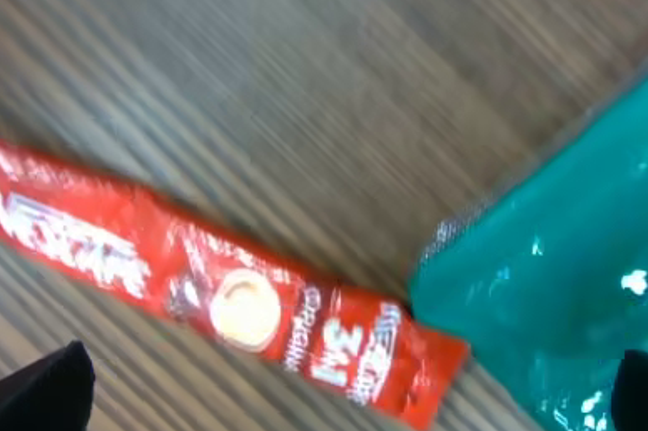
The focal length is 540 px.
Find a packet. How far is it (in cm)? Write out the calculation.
Pixel: (77, 218)
Edge pixels: (133, 303), (176, 207)
Apparent size = √((176 − 133)² + (303 − 207)²) = 105 px
Actual size ≈ 2.8 cm
Distance = focal length × actual size / apparent size = 540 × 2.8 / 105 = 14.4 cm
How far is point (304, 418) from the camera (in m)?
0.148
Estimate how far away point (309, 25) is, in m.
0.120
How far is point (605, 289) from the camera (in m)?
0.107
